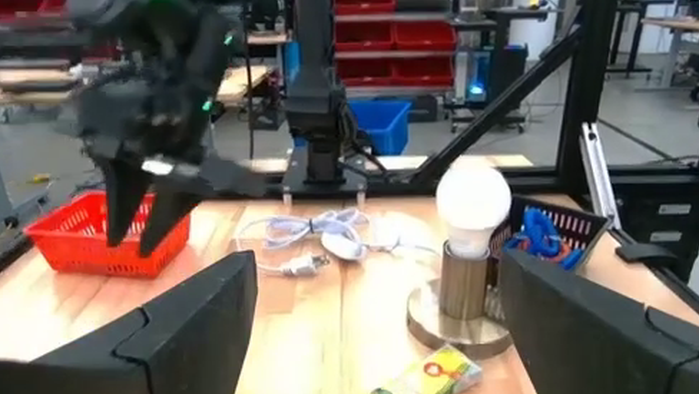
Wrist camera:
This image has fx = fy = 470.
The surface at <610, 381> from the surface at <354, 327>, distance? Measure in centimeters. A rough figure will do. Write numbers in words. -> thirty-seven centimetres
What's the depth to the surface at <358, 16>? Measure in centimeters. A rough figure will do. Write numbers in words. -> four hundred twenty centimetres
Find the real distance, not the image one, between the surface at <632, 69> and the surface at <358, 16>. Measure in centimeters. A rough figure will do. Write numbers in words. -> three hundred twenty-one centimetres
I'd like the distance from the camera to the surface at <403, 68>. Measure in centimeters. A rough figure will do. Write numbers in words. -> four hundred forty-three centimetres
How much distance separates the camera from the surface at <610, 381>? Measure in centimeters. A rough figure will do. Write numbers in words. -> seven centimetres
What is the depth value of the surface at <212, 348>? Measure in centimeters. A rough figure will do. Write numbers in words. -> eight centimetres
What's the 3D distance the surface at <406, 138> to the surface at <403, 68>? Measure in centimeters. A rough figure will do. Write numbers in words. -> two hundred forty-eight centimetres
